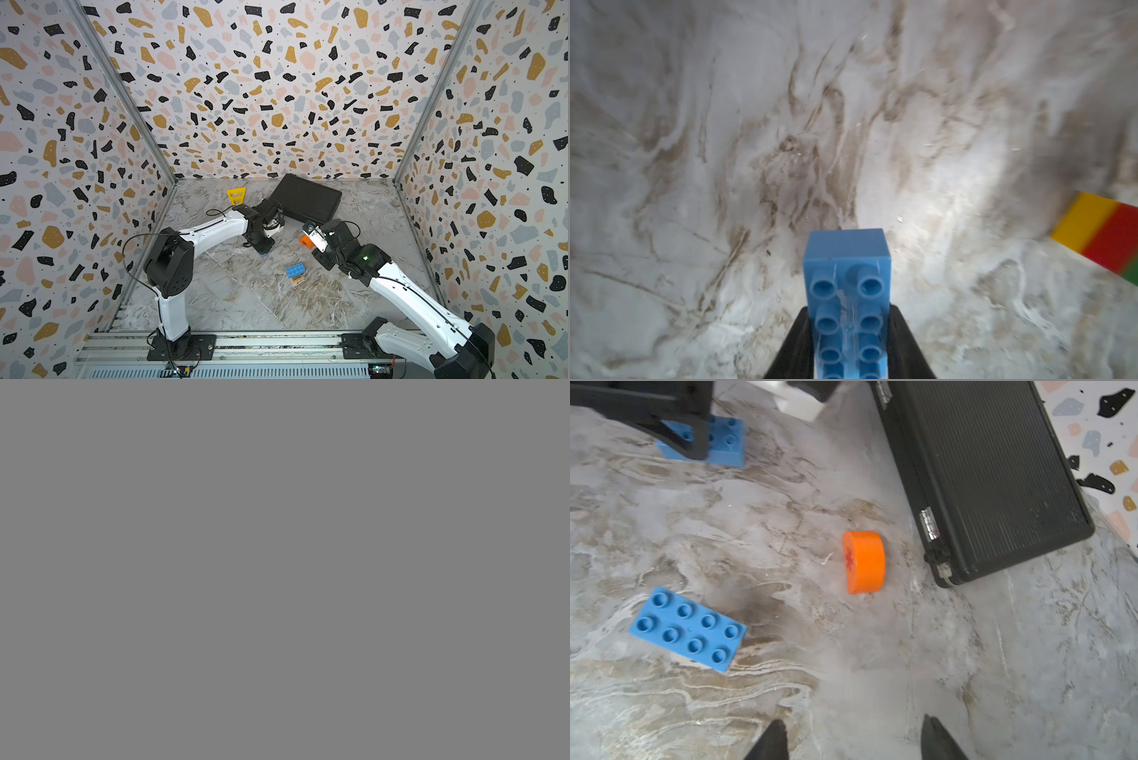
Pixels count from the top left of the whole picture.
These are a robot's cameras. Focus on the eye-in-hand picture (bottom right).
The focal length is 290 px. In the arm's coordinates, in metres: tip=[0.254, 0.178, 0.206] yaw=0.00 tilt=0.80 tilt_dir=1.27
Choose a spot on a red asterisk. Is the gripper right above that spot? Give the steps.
Red asterisk: pixel (850, 561)
Where the gripper would land: (800, 687)
Gap right in the picture ≈ 0.041 m
Gap up in the picture ≈ 0.115 m
Picture right, in the arm's axes = (cos(yaw), sin(yaw)) = (cos(0.00), sin(0.00)) = (1.000, 0.000)
Picture up, in the arm's axes = (-sin(yaw), cos(yaw)) = (0.000, 1.000)
Move = gap right × picture right + gap up × picture up = 0.041 × (1.000, 0.000) + 0.115 × (0.000, 1.000) = (0.041, 0.115) m
Goal = tip + move = (0.254, 0.178) + (0.041, 0.115) = (0.295, 0.293) m
Distance to move = √(0.041² + 0.115²) = 0.122 m
Lined up (within 0.02 m)? 0.122 ≥ 0.02, so no
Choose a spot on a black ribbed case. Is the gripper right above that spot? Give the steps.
Black ribbed case: pixel (981, 449)
Where the gripper would land: (800, 687)
Gap right in the picture ≈ 0.180 m
Gap up in the picture ≈ 0.238 m
Picture right, in the arm's axes = (cos(yaw), sin(yaw)) = (cos(0.00), sin(0.00)) = (1.000, 0.000)
Picture up, in the arm's axes = (-sin(yaw), cos(yaw)) = (0.000, 1.000)
Move = gap right × picture right + gap up × picture up = 0.180 × (1.000, 0.000) + 0.238 × (0.000, 1.000) = (0.180, 0.238) m
Goal = tip + move = (0.254, 0.178) + (0.180, 0.238) = (0.434, 0.416) m
Distance to move = √(0.180² + 0.238²) = 0.298 m
Lined up (within 0.02 m)? 0.298 ≥ 0.02, so no
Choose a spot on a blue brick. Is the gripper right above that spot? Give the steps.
Blue brick: pixel (688, 628)
Where the gripper would land: (800, 687)
Gap right in the picture ≈ -0.084 m
Gap up in the picture ≈ 0.041 m
Picture right, in the arm's axes = (cos(yaw), sin(yaw)) = (cos(0.00), sin(0.00)) = (1.000, 0.000)
Picture up, in the arm's axes = (-sin(yaw), cos(yaw)) = (0.000, 1.000)
Move = gap right × picture right + gap up × picture up = -0.084 × (1.000, 0.000) + 0.041 × (0.000, 1.000) = (-0.084, 0.041) m
Goal = tip + move = (0.254, 0.178) + (-0.084, 0.041) = (0.170, 0.219) m
Distance to move = √((-0.084)² + 0.041²) = 0.093 m
Lined up (within 0.02 m)? 0.093 ≥ 0.02, so no
